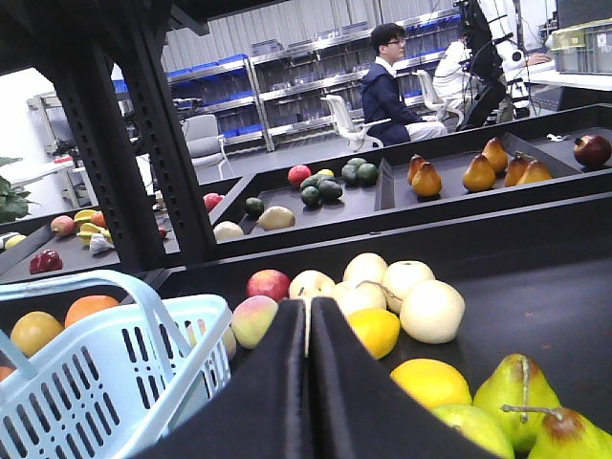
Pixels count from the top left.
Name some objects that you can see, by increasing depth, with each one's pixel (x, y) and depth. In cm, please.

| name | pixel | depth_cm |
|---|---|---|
| green pear | [517, 380] | 41.7 |
| light blue plastic basket | [116, 381] | 57.4 |
| red apple | [273, 284] | 77.6 |
| orange fruit | [87, 305] | 80.8 |
| orange fruit | [32, 331] | 80.8 |
| brown pear | [535, 170] | 98.7 |
| brown pear | [518, 163] | 104.0 |
| red apple | [593, 151] | 110.6 |
| brown pear | [480, 175] | 114.6 |
| brown pear | [426, 182] | 118.3 |
| brown pear | [493, 150] | 124.3 |
| brown pear | [416, 161] | 126.1 |
| green avocado | [329, 190] | 134.9 |
| red apple | [298, 173] | 157.5 |
| red apple | [63, 226] | 169.6 |

